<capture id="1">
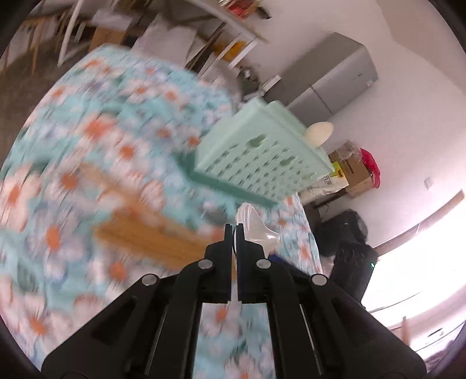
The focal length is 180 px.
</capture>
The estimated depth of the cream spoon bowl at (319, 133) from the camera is 225 mm.
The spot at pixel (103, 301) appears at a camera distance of 94 mm.
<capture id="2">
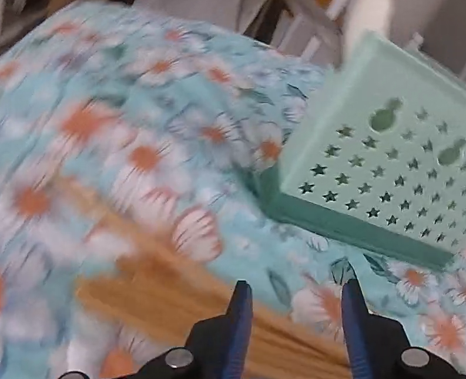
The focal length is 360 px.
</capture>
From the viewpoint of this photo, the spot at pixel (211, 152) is 247 mm away.
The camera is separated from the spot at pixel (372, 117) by 196 mm.
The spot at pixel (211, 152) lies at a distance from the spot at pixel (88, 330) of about 146 mm.
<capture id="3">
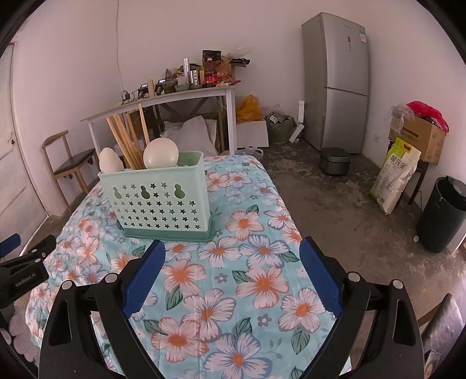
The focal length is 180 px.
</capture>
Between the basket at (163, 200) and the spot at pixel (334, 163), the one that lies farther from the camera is the spot at pixel (334, 163).
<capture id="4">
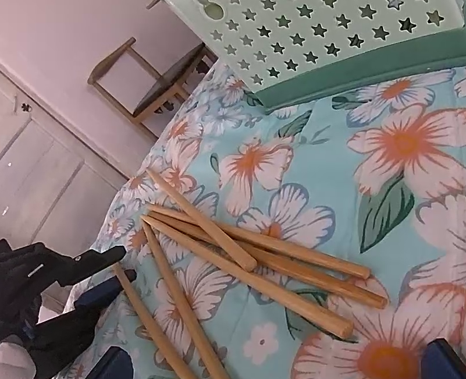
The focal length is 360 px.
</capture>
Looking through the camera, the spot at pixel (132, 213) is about 345 mm away.
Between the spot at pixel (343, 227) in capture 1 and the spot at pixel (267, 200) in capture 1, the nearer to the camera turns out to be the spot at pixel (267, 200) in capture 1.
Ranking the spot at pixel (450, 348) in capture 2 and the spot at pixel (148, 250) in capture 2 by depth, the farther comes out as the spot at pixel (450, 348) in capture 2.
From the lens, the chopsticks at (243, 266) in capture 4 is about 173 mm away.
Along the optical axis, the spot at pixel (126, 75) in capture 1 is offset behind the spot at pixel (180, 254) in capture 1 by 51 mm.
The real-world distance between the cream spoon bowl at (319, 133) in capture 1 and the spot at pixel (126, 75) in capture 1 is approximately 324 mm.
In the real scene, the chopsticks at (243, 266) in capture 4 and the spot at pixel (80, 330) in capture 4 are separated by 185 mm, point to point.
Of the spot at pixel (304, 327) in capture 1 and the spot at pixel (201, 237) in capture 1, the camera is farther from the spot at pixel (201, 237) in capture 1.
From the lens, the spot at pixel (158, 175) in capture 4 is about 350 mm away.
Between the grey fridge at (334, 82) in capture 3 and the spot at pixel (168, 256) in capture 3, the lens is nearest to the spot at pixel (168, 256) in capture 3.
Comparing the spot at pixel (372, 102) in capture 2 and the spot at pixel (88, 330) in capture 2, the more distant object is the spot at pixel (372, 102) in capture 2.
